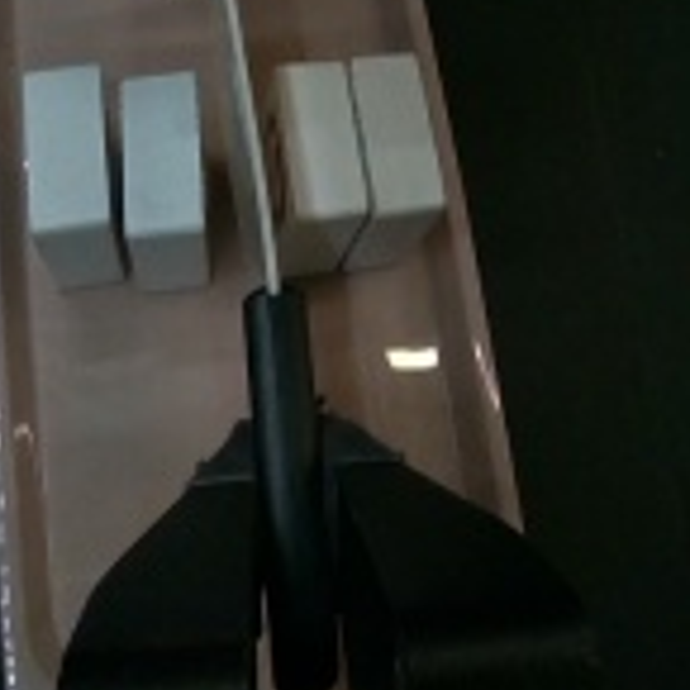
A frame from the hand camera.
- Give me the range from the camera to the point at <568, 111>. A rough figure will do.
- 0.25 m
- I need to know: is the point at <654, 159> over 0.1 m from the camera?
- yes
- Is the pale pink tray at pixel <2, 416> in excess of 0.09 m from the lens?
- yes
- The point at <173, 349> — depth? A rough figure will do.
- 0.21 m
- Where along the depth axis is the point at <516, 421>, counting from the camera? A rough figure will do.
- 0.23 m
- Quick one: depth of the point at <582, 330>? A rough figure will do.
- 0.23 m
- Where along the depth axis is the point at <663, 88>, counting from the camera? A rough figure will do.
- 0.26 m
